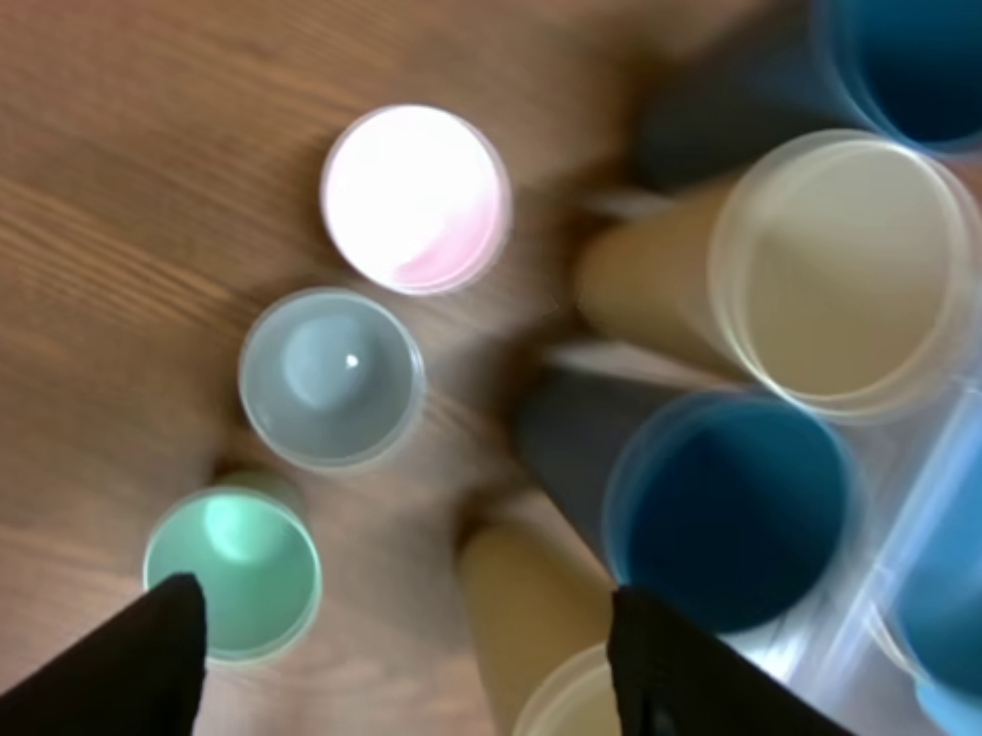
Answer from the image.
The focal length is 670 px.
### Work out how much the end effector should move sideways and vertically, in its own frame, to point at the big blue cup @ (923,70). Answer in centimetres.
Right 20.1 centimetres / up 6.4 centimetres

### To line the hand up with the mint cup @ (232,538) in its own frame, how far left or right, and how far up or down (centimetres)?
Left 10.0 centimetres / down 17.3 centimetres

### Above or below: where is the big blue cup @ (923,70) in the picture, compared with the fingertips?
Above

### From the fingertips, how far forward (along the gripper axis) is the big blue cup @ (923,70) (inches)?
Roughly 8.4 inches

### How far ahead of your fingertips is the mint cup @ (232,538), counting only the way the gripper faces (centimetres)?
Roughly 21.8 centimetres

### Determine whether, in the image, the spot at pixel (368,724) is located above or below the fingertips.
Below

